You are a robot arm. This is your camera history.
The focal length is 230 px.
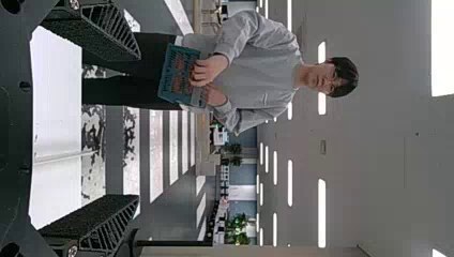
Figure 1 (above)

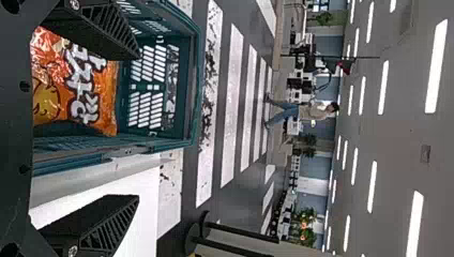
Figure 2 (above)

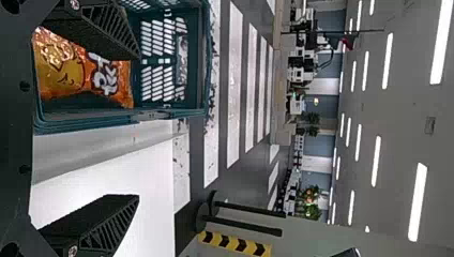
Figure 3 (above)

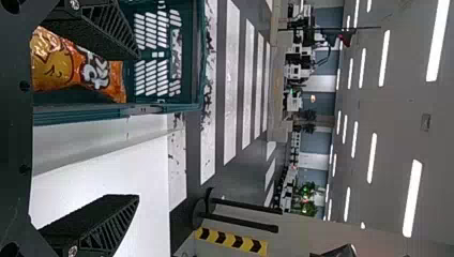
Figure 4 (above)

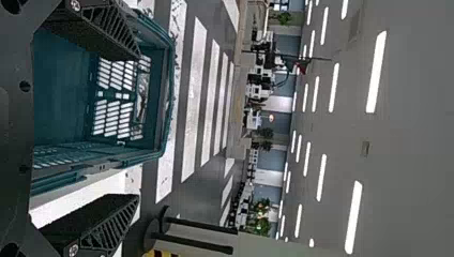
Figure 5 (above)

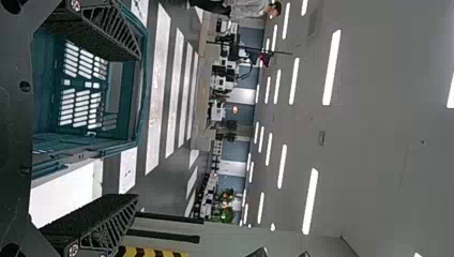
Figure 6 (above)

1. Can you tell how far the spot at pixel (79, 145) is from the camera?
It's about 1.0 feet away.
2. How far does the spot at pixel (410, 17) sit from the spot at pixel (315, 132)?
Close to 8.0 feet.
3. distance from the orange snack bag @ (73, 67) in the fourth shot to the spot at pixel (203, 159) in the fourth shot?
Estimated: 7.9 feet.
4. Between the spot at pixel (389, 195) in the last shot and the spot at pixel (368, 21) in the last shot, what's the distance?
approx 7.3 feet
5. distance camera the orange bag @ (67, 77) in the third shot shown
Roughly 0.9 feet.
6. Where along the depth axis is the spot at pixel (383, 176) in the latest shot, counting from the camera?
It's roughly 7.8 feet from the lens.
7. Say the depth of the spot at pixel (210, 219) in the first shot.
Around 33.1 feet.
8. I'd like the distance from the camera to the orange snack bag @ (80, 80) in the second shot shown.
Roughly 1.0 feet.
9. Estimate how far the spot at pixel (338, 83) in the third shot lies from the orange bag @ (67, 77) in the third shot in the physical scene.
~49.8 feet
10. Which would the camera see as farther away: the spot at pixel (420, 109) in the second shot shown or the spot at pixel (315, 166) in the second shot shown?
Farther: the spot at pixel (315, 166) in the second shot shown
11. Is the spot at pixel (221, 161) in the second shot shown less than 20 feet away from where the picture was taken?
yes
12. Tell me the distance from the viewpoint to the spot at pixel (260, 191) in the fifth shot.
Maybe 50.2 feet.
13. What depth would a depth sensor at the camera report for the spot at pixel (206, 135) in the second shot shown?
I'd estimate 8.6 feet.
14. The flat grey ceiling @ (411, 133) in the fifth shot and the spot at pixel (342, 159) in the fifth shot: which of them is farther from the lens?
The spot at pixel (342, 159) in the fifth shot sits farther back.
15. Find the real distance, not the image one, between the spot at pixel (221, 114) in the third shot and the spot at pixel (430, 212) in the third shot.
Best guess: 10.2 feet.
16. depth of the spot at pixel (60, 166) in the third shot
1.1 feet from the camera.
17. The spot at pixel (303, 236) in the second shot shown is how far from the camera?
The depth is 31.5 feet.
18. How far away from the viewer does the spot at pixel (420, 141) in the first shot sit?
Its depth is about 6.4 feet.
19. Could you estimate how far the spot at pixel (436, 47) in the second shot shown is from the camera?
10.6 feet.
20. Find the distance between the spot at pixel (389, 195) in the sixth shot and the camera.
Approximately 7.4 feet.
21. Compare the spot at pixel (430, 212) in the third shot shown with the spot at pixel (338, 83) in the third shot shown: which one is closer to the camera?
Pretty sure it's the spot at pixel (430, 212) in the third shot shown.
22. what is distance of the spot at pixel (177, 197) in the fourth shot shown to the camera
I'd say 7.2 feet.
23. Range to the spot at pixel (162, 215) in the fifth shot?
The camera is 8.9 feet from the spot at pixel (162, 215) in the fifth shot.
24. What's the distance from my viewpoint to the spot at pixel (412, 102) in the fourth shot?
Looks like 12.4 feet.
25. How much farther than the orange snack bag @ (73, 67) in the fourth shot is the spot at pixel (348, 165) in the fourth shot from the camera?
I'd say 27.1 feet.
